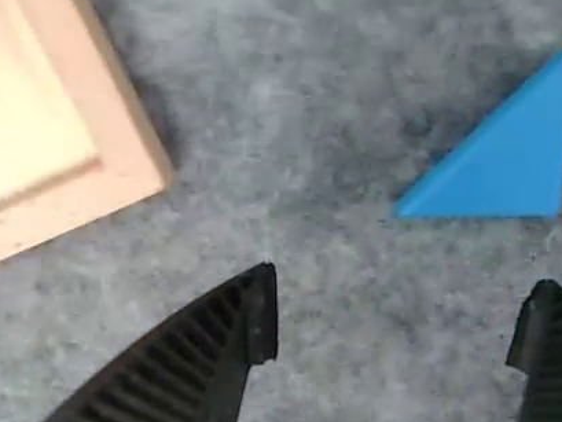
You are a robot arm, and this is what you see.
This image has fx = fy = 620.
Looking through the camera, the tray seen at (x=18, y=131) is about 13.9 centimeters away.
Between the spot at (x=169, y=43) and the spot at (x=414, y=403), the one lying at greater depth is the spot at (x=414, y=403).
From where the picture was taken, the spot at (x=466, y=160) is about 13.0 centimeters away.
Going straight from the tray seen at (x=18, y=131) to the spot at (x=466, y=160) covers 9.8 centimeters.
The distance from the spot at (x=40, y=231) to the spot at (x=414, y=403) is 10.0 centimeters.
